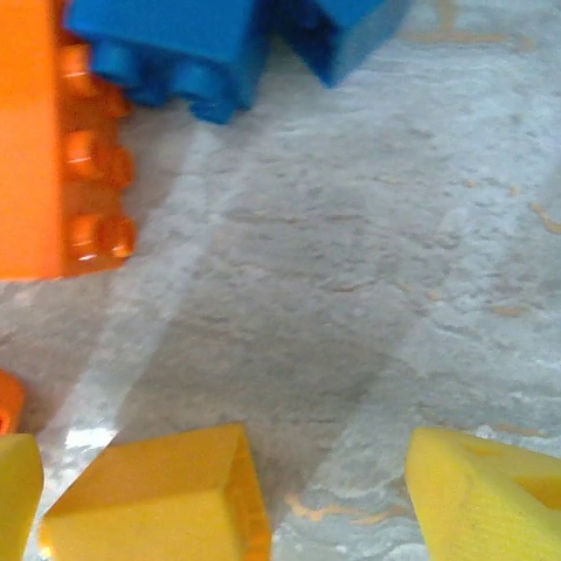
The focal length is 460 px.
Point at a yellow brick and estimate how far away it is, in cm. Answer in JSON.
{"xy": [153, 503], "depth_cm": 8.4}
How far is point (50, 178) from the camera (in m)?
0.083
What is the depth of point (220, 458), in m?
0.096
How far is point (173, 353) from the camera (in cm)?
11.5
